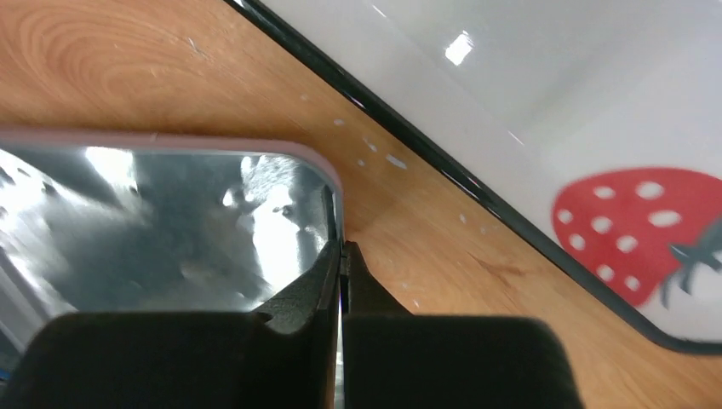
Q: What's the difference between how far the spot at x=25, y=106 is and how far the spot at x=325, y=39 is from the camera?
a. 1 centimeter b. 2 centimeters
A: b
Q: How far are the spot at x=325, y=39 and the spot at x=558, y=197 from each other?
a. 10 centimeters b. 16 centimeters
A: a
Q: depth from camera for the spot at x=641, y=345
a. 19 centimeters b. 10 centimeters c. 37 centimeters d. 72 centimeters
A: a
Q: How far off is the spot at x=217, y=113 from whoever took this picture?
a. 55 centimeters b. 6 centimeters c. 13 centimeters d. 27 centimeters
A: c
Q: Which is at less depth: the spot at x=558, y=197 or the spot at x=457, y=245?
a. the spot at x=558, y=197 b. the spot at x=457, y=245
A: a
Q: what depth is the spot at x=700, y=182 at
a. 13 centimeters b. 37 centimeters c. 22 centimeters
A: a
